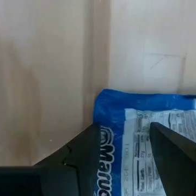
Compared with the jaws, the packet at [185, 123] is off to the right.
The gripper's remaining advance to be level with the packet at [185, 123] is 0.3 inches.
